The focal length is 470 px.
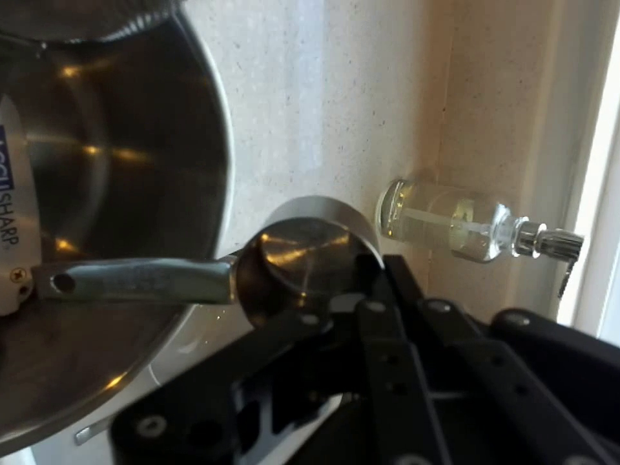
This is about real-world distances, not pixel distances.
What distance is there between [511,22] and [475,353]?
526 mm

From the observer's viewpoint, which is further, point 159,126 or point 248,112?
point 248,112

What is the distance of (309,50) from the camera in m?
0.378

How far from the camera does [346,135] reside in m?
0.445

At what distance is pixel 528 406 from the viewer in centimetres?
8.4

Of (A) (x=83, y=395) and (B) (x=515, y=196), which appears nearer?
(A) (x=83, y=395)

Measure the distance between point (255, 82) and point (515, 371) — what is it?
0.290m

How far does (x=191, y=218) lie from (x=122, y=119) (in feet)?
0.218

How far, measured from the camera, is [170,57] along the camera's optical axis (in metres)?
0.189

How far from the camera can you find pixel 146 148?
229mm

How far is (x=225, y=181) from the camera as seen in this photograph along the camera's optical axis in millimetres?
198

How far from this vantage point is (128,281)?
174mm

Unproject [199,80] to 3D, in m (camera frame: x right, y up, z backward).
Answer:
(-0.044, 0.061, -0.187)

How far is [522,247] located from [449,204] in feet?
0.273

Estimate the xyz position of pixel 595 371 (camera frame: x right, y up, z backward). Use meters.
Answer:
(0.062, -0.030, -0.105)

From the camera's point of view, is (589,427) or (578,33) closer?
(589,427)

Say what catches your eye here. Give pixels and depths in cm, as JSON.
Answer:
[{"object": "metal measuring spoon", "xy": [262, 275], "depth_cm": 17.6}, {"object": "white sharpener", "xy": [7, 239], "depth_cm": 21.3}]

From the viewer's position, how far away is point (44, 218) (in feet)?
0.761
